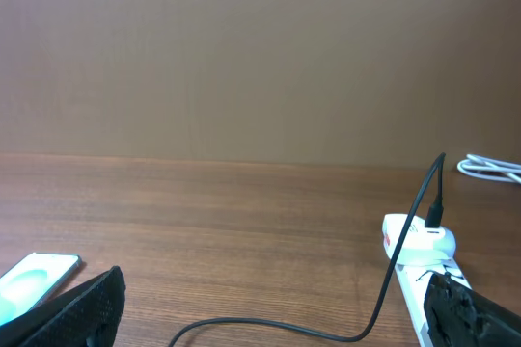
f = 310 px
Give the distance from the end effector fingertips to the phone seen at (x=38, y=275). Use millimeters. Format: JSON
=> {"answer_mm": 367}
